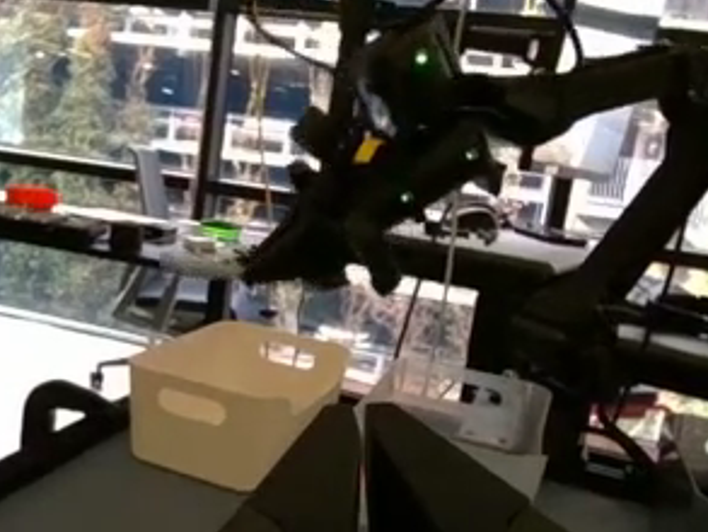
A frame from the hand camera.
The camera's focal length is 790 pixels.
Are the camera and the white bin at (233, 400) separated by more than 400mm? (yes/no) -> yes
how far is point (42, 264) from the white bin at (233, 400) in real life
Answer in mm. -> 3366mm
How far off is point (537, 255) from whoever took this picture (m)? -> 1.303m
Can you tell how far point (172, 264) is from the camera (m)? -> 2.183m
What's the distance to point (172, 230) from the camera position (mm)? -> 2458mm
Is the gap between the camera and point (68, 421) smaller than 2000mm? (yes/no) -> yes
